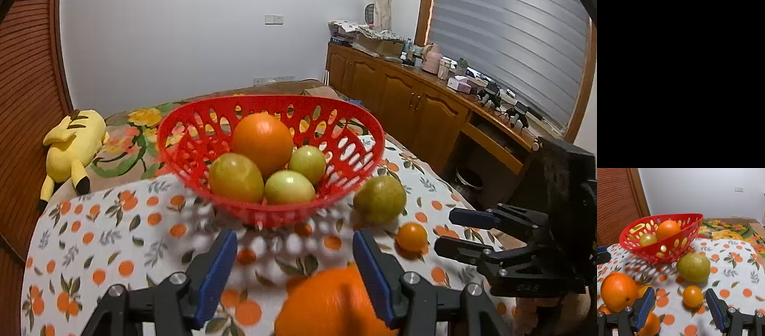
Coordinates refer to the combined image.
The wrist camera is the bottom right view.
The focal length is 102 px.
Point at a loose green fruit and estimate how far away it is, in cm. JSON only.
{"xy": [693, 267], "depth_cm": 18.2}
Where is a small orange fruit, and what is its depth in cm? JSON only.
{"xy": [693, 296], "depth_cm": 15.7}
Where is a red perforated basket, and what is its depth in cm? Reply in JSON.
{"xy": [679, 245], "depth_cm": 20.9}
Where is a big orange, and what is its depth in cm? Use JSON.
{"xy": [619, 291], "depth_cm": 13.8}
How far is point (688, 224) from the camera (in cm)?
32.3
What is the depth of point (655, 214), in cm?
218.8
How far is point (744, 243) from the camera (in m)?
0.29
